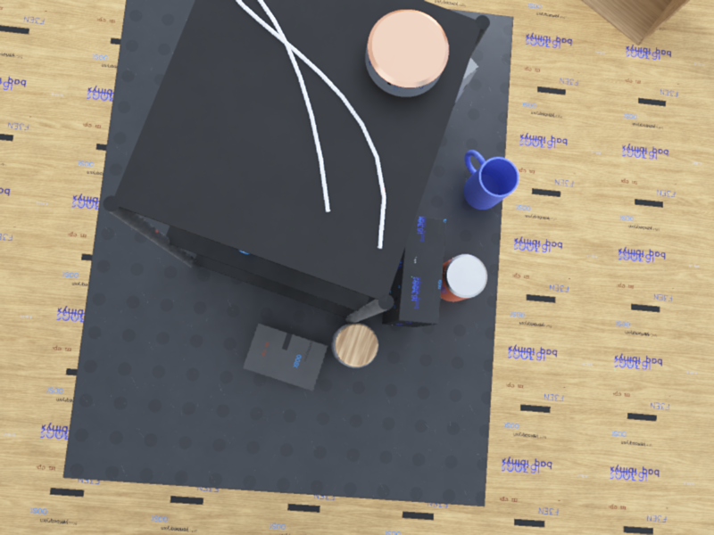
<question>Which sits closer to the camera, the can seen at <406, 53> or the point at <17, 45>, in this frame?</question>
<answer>can seen at <406, 53></answer>
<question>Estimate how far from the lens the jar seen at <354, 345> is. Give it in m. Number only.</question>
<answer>1.10</answer>
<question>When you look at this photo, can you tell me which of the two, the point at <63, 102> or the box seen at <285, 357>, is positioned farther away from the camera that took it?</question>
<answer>point at <63, 102></answer>
